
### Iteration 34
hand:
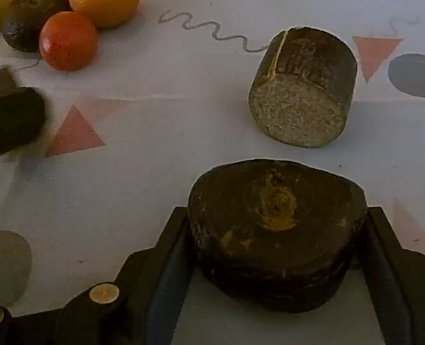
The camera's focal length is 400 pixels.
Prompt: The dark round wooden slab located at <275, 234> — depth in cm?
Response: 9.9 centimetres.

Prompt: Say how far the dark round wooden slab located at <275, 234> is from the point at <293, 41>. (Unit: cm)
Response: 6.6 centimetres.

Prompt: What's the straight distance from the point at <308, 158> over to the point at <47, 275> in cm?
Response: 10.0 centimetres.

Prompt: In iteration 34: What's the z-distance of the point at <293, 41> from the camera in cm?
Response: 12.7 centimetres.

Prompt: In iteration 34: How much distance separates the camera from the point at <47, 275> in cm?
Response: 12.5 centimetres.


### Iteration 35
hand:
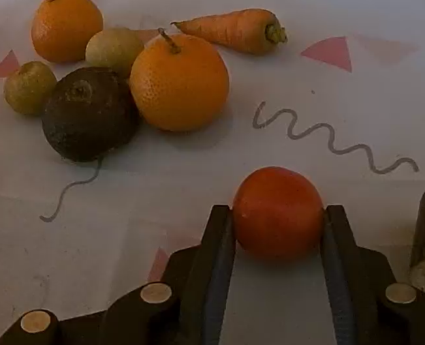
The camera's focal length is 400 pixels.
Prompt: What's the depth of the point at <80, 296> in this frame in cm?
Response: 13.0 centimetres.

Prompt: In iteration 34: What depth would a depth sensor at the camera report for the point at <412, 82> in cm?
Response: 15.1 centimetres.

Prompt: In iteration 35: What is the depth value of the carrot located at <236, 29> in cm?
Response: 17.3 centimetres.

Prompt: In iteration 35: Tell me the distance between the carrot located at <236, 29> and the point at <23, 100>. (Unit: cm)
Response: 10.5 centimetres.

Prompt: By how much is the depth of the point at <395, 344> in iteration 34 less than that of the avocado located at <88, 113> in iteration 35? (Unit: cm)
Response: 7.5 centimetres.

